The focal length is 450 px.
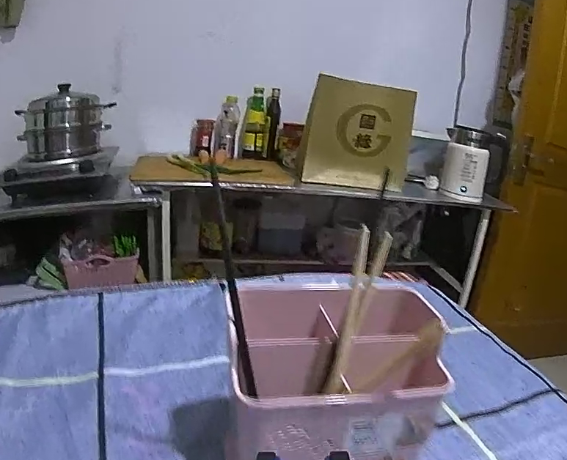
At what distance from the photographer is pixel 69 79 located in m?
1.406

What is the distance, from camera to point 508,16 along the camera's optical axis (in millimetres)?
1645

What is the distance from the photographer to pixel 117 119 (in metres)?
1.495

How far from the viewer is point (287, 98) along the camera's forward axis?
5.273 ft

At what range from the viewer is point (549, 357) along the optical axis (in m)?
1.867

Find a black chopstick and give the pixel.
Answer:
[232,284]

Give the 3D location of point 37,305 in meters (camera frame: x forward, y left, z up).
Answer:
(0.511, 0.314, -0.079)

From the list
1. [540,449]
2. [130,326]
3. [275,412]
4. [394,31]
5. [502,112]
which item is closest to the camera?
[275,412]

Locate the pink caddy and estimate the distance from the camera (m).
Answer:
(339, 402), 0.251 m

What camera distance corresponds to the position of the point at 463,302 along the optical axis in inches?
58.89

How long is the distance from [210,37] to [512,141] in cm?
110.3

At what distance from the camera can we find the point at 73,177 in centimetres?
109.2

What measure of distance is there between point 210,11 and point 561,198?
57.85 inches

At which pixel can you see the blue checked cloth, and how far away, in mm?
(17, 422), 331 mm

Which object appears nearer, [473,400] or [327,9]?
[473,400]

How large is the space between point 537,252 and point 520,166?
0.386 meters

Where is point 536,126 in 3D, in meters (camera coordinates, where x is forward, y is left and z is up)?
(1.417, -0.880, 0.426)

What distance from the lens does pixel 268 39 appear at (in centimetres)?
153.0

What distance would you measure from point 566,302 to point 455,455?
182.5cm

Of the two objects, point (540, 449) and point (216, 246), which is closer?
point (540, 449)
